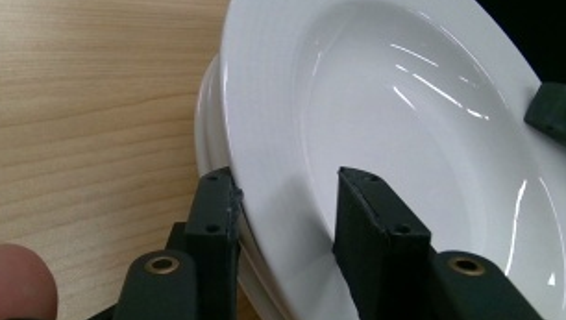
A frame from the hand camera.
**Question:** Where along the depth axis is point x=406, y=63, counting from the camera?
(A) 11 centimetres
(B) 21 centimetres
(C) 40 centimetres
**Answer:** (B) 21 centimetres

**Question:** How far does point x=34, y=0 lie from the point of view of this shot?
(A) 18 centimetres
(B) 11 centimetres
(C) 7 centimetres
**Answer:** (A) 18 centimetres

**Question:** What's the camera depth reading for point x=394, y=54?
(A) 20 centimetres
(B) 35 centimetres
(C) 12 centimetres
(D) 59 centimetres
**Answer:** (A) 20 centimetres

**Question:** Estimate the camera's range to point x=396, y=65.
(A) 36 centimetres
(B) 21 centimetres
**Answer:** (B) 21 centimetres

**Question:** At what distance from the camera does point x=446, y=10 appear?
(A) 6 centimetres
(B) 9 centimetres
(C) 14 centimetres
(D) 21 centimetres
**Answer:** (D) 21 centimetres

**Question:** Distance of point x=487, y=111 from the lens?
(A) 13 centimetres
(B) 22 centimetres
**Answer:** (B) 22 centimetres

